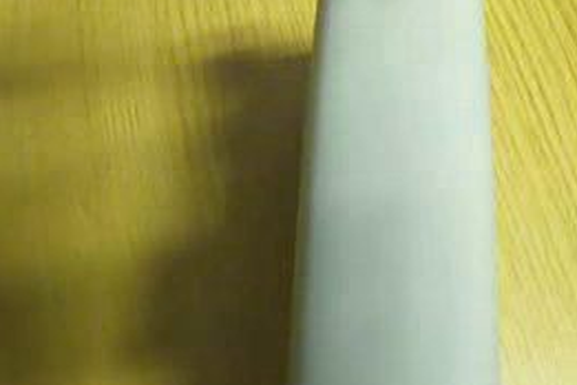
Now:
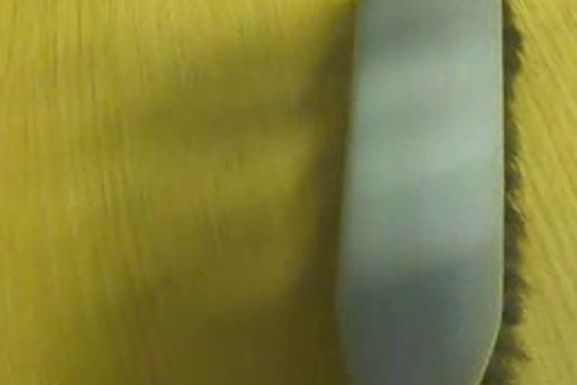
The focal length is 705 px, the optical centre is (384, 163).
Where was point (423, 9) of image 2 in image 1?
moved
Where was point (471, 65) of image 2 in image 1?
moved
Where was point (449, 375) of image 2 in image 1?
moved
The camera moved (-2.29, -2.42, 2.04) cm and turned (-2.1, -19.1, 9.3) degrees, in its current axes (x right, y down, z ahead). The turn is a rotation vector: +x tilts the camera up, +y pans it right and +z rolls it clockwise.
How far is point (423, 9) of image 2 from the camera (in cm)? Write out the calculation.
Match in image 1: it moved, so can't triangulate
Estimated depth ≈ 15.7 cm
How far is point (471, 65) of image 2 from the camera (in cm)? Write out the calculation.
Match in image 1: it moved, so can't triangulate
Estimated depth ≈ 15.4 cm
